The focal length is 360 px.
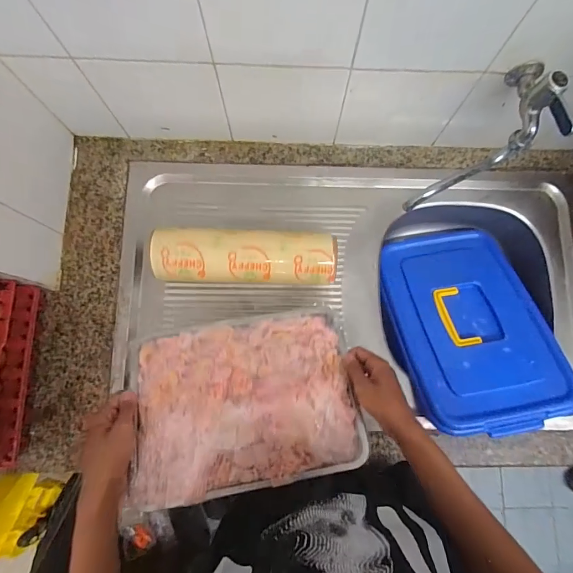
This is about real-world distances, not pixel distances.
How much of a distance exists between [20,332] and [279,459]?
0.477 meters

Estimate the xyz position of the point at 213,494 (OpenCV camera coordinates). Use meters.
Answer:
(-0.093, 0.268, 0.472)

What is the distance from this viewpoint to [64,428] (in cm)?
63.0

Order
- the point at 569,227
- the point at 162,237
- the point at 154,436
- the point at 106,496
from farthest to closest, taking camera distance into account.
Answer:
the point at 569,227
the point at 162,237
the point at 154,436
the point at 106,496

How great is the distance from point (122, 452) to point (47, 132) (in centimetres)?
53.9

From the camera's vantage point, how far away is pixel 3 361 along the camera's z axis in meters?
0.596

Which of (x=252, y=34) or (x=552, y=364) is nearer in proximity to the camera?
(x=252, y=34)

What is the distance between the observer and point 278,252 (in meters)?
0.604

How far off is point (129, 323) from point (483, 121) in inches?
28.67

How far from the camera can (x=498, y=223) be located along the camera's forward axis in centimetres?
74.4

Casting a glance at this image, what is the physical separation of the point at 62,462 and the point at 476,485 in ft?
4.619

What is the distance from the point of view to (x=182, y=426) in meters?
0.493

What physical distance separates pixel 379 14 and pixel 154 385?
572 millimetres

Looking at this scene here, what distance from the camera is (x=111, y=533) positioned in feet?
1.433

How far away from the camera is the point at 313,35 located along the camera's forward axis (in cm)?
47.9

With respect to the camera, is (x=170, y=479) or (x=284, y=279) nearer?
(x=170, y=479)

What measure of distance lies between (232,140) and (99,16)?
28.9cm

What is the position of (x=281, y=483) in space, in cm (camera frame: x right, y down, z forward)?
(-0.6, 26.2, 48.2)

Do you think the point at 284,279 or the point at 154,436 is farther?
the point at 284,279

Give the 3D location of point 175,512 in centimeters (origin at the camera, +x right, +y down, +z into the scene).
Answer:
(-29.8, 61.4, 99.4)

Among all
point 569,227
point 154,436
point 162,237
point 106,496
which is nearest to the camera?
point 106,496

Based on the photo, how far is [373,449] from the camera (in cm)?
63.1

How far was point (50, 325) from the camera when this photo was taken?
2.160ft
